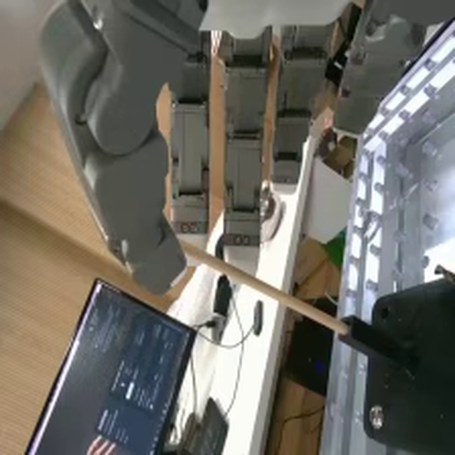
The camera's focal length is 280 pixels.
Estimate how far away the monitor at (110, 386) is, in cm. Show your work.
Real size ≈ 32.4 cm
Edge pixels: (61, 366), (172, 412)
Size in the image = sqrt((172 - 61)^2 + (412 - 366)^2) = 120 px
Depth = focal length * real size / size in the image = 280 * 32.4 / 120 = 75.6 cm
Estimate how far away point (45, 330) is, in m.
2.28
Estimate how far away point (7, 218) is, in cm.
233.0
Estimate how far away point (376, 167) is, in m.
0.28
